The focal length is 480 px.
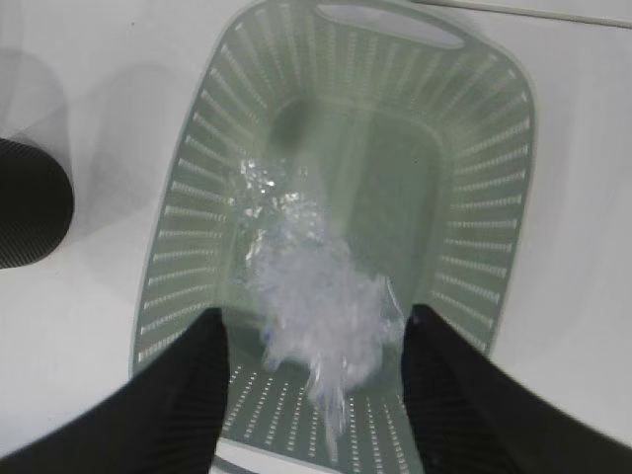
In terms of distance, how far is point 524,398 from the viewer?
0.256 ft

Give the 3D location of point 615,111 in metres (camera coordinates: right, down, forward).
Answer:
(0.183, -0.066, 0.300)

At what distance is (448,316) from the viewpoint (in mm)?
300

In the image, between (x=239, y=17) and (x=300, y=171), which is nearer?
(x=239, y=17)

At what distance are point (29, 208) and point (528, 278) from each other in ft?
0.968

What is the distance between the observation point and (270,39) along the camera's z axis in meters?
0.252

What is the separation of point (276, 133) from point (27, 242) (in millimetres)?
160

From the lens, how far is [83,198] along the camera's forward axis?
314 mm

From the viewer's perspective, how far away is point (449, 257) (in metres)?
0.300

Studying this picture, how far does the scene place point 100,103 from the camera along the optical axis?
315mm

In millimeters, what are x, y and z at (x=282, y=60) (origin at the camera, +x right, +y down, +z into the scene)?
(-20, -87, 270)

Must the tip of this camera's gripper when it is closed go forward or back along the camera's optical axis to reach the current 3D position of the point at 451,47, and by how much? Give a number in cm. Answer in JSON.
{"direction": "forward", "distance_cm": 10.8}

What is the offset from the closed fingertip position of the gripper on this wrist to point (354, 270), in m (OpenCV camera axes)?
(0.024, 0.007, 0.180)

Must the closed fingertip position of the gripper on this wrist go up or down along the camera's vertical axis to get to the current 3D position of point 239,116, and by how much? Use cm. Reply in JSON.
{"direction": "up", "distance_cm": 8.2}

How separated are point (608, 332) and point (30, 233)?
0.348m

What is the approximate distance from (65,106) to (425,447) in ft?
1.006

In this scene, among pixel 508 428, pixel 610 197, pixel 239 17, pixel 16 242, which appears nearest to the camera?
pixel 508 428

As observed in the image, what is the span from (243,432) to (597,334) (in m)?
0.218

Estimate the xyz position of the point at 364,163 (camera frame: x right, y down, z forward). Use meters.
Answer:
(0.029, -0.034, 0.304)

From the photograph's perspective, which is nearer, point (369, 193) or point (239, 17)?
point (239, 17)

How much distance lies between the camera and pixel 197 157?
0.787 feet

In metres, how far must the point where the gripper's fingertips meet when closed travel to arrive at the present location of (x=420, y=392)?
0.031

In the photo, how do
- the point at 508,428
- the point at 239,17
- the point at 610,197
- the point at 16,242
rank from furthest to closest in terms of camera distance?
1. the point at 610,197
2. the point at 16,242
3. the point at 239,17
4. the point at 508,428

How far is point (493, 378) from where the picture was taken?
0.084m

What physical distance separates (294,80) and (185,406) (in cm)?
23.6

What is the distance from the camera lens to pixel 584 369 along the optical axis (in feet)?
0.975

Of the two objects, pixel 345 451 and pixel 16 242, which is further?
pixel 16 242
